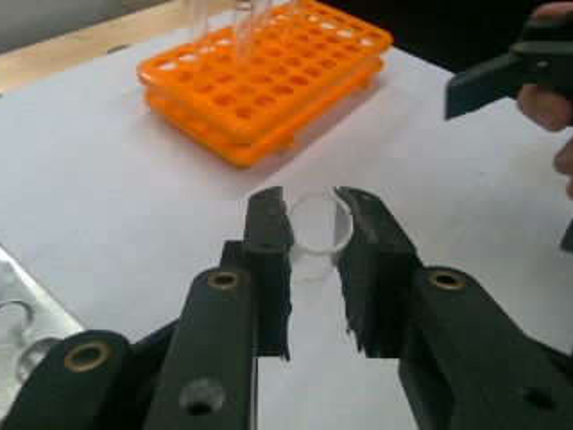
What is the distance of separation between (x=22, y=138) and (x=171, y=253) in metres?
0.170

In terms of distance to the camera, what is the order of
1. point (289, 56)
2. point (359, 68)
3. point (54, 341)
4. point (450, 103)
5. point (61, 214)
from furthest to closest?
point (359, 68) → point (289, 56) → point (61, 214) → point (450, 103) → point (54, 341)

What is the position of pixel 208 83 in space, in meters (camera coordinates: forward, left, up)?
(0.308, 0.062, 0.105)

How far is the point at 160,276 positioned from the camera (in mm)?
245

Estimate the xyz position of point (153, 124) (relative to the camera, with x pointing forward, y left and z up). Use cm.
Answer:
(34.0, 11.8, 8.0)

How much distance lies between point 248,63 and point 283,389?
22.5 cm

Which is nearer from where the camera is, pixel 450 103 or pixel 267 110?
pixel 450 103

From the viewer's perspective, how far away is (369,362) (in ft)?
0.751

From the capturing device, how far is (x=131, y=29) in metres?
0.483

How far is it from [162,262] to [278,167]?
0.127m

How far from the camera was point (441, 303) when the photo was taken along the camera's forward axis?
6.8 cm

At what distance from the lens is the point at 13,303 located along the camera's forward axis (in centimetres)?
14.9

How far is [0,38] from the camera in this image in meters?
1.590

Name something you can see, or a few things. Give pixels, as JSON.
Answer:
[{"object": "clear glass test tube", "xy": [319, 223]}]

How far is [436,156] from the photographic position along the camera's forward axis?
366mm

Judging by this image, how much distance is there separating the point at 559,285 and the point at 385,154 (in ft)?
0.545

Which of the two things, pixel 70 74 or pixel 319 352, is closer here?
pixel 319 352

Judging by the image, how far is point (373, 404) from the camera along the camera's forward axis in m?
0.214
